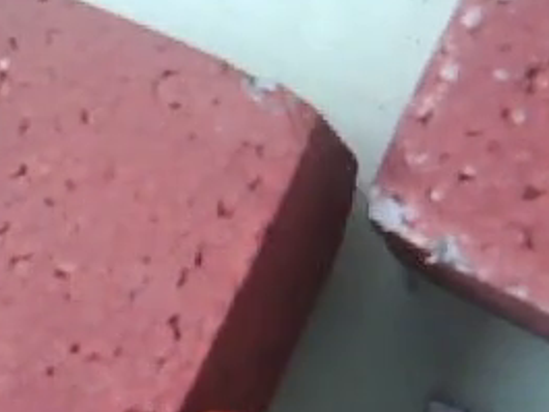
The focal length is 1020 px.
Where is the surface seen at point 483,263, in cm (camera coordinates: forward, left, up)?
(12.7, -2.5, -0.7)

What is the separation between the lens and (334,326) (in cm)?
17.8

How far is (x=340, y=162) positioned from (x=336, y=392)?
0.05 metres

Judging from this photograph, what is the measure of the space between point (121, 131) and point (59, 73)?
13mm

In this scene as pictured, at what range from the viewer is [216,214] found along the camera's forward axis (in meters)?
0.13

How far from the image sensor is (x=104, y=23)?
138 mm

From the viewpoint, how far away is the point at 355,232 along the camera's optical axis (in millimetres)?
180

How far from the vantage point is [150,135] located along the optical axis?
0.13 metres

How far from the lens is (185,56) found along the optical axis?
0.14 meters

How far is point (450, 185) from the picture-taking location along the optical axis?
0.13 meters

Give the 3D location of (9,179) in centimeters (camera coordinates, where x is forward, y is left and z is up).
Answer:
(13.7, 3.6, 0.4)

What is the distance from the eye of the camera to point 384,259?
0.18 meters

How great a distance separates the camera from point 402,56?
7.29 inches

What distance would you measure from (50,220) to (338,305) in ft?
0.20

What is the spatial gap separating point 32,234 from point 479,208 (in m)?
0.06

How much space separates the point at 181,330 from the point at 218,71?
0.03 meters

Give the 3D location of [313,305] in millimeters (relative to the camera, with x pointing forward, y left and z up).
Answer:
(175, -7, -17)
